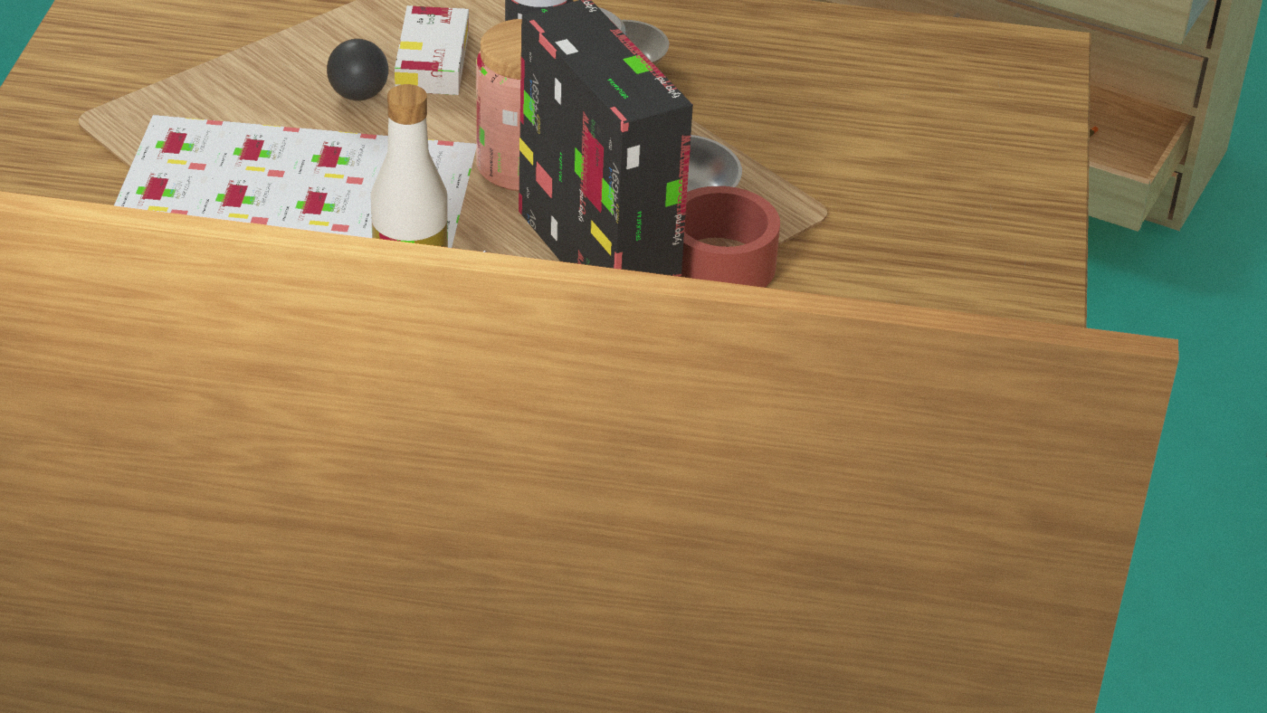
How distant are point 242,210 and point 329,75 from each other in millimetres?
182

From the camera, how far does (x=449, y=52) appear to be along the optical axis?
231.4 cm

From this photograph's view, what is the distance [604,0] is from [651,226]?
1.661 ft

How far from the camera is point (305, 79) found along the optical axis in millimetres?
2318

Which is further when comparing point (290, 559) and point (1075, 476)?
point (290, 559)

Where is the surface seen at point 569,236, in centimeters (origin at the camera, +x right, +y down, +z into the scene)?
(-5.3, -10.0, 208.7)

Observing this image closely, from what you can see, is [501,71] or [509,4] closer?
[501,71]

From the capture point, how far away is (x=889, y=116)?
2.317 m

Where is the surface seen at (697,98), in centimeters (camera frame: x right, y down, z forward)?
(6.0, -24.1, 232.7)

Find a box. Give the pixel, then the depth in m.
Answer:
(601, 144), 1.976 m

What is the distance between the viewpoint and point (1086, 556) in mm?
1665

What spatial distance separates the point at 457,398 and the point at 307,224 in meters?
0.532

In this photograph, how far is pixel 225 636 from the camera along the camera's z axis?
72.56 inches

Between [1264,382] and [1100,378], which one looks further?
[1264,382]

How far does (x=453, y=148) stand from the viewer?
2.242 metres

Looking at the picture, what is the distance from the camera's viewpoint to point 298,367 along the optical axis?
166.4 centimetres

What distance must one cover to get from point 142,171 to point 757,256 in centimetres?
55.6

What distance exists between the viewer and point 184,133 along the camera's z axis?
2242 mm
